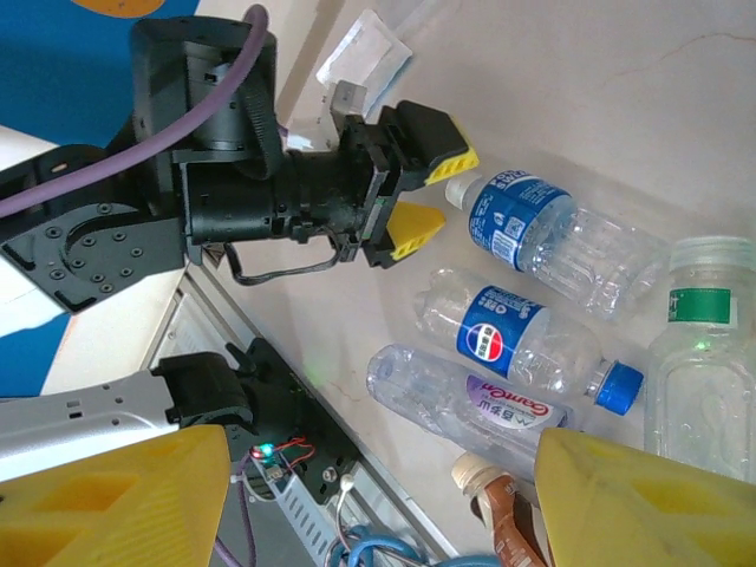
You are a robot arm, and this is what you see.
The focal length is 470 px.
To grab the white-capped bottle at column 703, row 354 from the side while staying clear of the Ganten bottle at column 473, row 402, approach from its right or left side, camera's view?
right
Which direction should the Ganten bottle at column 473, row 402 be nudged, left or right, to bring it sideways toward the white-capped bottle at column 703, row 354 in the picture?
right
